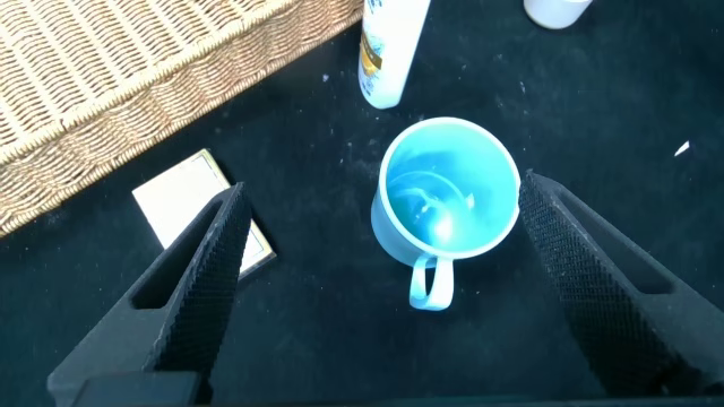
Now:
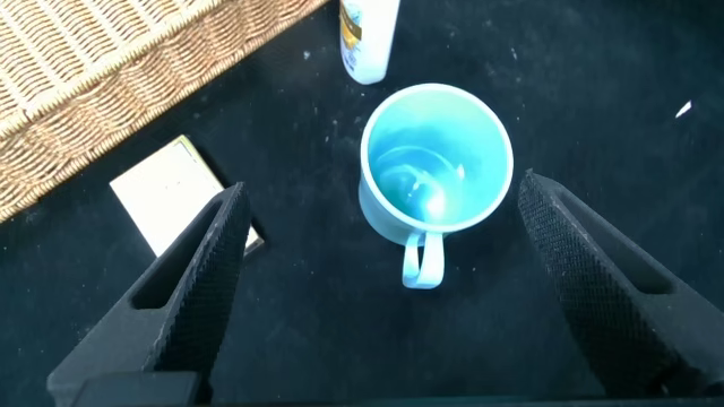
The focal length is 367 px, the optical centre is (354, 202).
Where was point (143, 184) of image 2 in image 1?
[164, 194]
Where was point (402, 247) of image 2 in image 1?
[410, 267]
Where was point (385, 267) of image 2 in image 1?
[392, 286]
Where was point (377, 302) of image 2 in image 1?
[383, 320]
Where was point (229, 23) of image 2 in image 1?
[255, 45]
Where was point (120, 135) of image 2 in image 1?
[143, 145]
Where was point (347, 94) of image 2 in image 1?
[363, 117]
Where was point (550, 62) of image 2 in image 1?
[556, 97]
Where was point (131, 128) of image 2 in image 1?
[155, 139]
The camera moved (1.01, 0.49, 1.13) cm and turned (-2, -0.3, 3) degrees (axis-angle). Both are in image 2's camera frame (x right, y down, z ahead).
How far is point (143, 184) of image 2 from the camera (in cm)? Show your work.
In image 1: (164, 194)
Lens distortion: small
Without the rotation = (164, 194) rotated by (2, 0.3, -3) degrees = (166, 191)
Shift in x = 166 − 143 = 23 px
Pixels from centre = 166 − 354 = -188 px
Depth = (focal length × move right − pixels from centre × move ahead) ÷ shift = (367 × 1.01 − (-188) × 1.13) ÷ 23 = (370.67 − (-212.44)) ÷ 23 = 583.11 ÷ 23 = 25.4 cm
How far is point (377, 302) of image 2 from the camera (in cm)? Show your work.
In image 1: (383, 320)
Lens distortion: small
Without the rotation = (383, 320) rotated by (2, 0.3, -3) degrees = (390, 304)
Shift in x = 390 − 377 = 13 px
Pixels from centre = 390 − 354 = 36 px
Depth = (focal length × move right − pixels from centre × move ahead) ÷ shift = (367 × 1.01 − 36 × 1.13) ÷ 13 = (370.67 − 40.68) ÷ 13 = 329.99 ÷ 13 = 25.4 cm
